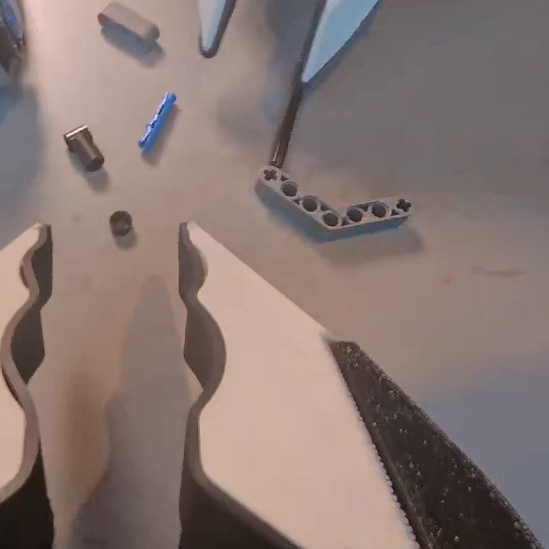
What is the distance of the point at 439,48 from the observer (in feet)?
0.777

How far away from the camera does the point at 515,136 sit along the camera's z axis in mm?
227

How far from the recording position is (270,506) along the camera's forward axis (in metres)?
0.070

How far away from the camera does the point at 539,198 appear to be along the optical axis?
219 mm

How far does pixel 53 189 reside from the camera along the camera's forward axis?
0.173 meters
